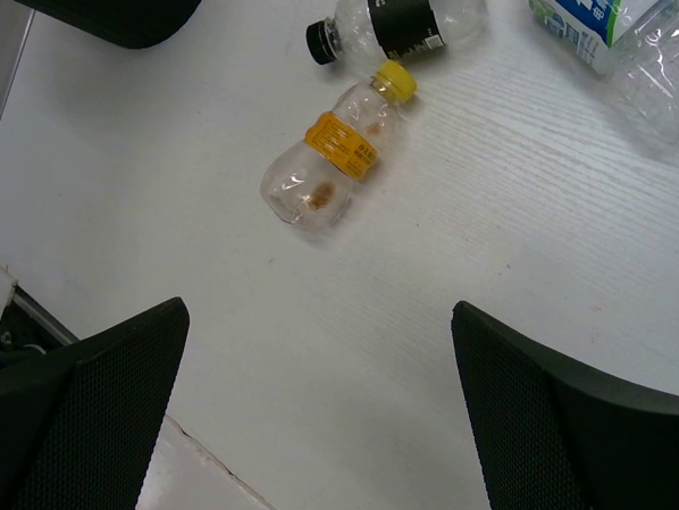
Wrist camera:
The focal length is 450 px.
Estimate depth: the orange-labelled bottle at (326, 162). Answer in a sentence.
From the lens, the orange-labelled bottle at (326, 162) is about 352 millimeters away.
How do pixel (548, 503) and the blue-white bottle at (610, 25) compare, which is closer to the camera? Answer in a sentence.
Looking at pixel (548, 503) and the blue-white bottle at (610, 25), what sits nearer the lens is pixel (548, 503).
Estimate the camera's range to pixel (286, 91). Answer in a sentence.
The depth of pixel (286, 91) is 409 millimeters.
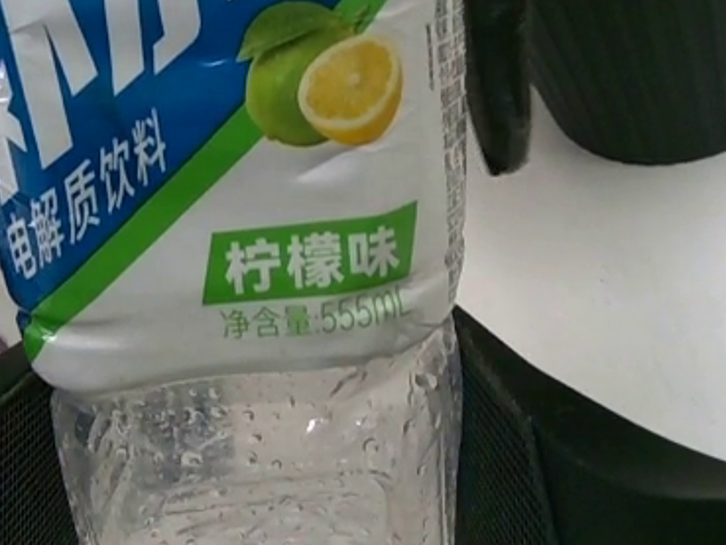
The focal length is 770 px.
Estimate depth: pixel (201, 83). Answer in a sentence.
From the lens, pixel (201, 83) is about 75 millimeters away.
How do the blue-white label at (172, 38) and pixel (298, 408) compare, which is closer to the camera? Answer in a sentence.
Looking at the blue-white label at (172, 38) and pixel (298, 408), what sits nearer the lens is the blue-white label at (172, 38).
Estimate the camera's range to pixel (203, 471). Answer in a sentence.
The depth of pixel (203, 471) is 99 millimeters.
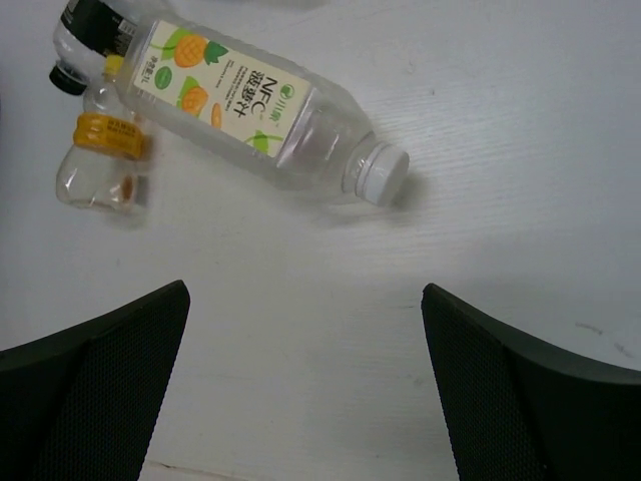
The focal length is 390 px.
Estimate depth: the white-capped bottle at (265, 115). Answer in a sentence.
From the lens, the white-capped bottle at (265, 115) is about 245 millimeters away.
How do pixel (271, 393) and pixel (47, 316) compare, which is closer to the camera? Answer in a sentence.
Looking at pixel (271, 393) and pixel (47, 316), what sits nearer the lens is pixel (271, 393).
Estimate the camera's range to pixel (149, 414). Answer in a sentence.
The depth of pixel (149, 414) is 119 millimeters.
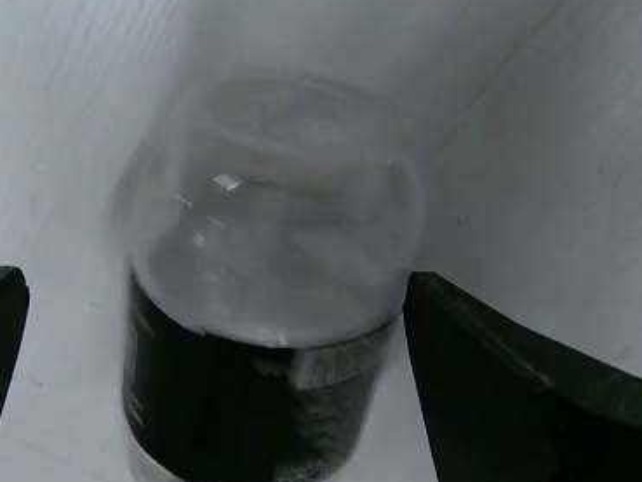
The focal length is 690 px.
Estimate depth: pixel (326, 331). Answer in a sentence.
From the lens, pixel (326, 331) is about 141 millimeters away.
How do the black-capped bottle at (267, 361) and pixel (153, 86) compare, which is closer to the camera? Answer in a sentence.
Looking at the black-capped bottle at (267, 361) and pixel (153, 86), what sits nearer the lens is the black-capped bottle at (267, 361).
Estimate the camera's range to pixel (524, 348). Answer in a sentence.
The depth of pixel (524, 348) is 103 millimeters.
